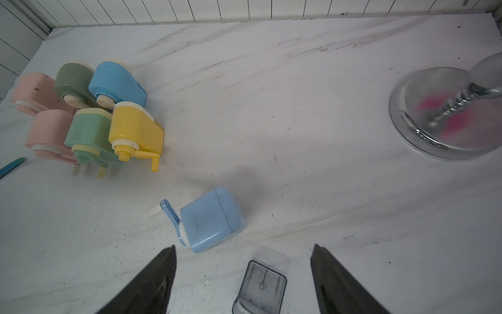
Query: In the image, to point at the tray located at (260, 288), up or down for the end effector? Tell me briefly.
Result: Camera frame says down.
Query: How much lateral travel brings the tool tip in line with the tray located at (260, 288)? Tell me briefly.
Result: I'd say 2.2 centimeters right.
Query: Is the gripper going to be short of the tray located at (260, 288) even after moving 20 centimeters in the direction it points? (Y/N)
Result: N
